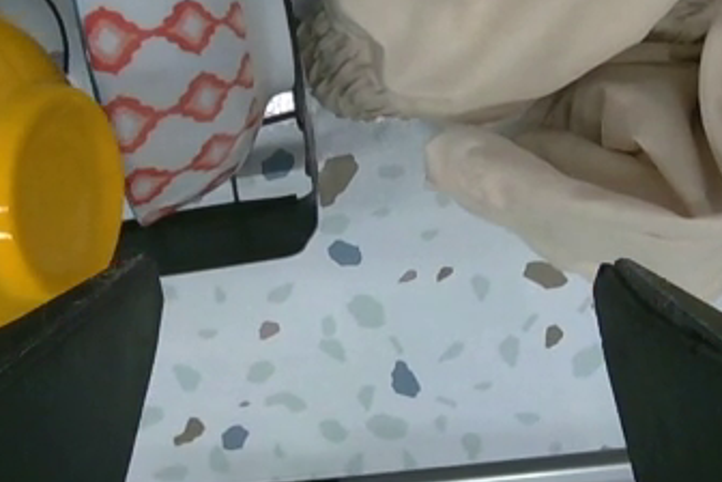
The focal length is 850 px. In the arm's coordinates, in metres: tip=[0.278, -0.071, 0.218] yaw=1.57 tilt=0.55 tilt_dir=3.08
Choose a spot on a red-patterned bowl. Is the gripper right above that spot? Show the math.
Red-patterned bowl: pixel (162, 37)
Spot straight below the gripper: (361, 76)
Offset right in the picture ≈ -0.055 m
Offset up in the picture ≈ 0.026 m
Picture right, in the arm's axes = (cos(yaw), sin(yaw)) = (cos(1.57), sin(1.57)) = (0.001, 1.000)
Picture up, in the arm's axes = (-sin(yaw), cos(yaw)) = (-1.000, 0.001)
Move = offset right · picture right + offset up · picture up = -0.055 · (0.001, 1.000) + 0.026 · (-1.000, 0.001) = (-0.026, -0.055) m
Target = tip + move = (0.278, -0.071) + (-0.026, -0.055) = (0.252, -0.126) m
Distance to move = √((-0.026)² + (-0.055)²) = 0.061 m
Lined up (within 0.02 m)? 0.061 ≥ 0.02, so no
